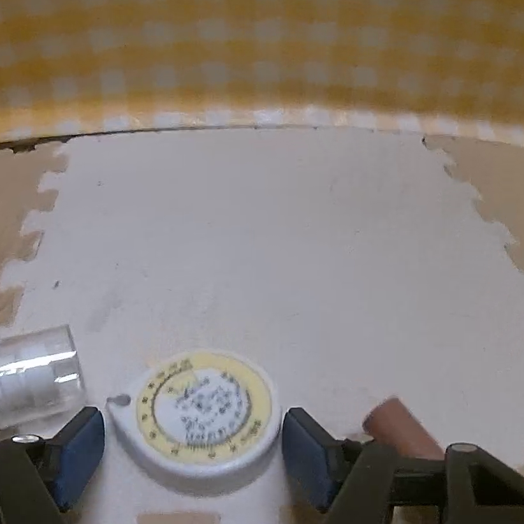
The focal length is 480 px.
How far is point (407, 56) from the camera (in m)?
0.293
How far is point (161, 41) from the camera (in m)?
0.295
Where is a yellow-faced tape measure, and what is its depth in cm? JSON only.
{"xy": [199, 415], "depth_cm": 14.9}
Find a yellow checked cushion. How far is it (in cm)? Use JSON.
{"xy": [227, 21], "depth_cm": 28.1}
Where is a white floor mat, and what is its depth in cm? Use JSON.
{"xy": [291, 257], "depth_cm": 23.3}
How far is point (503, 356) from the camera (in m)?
0.182
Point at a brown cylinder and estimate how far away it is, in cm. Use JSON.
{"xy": [402, 425], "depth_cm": 13.7}
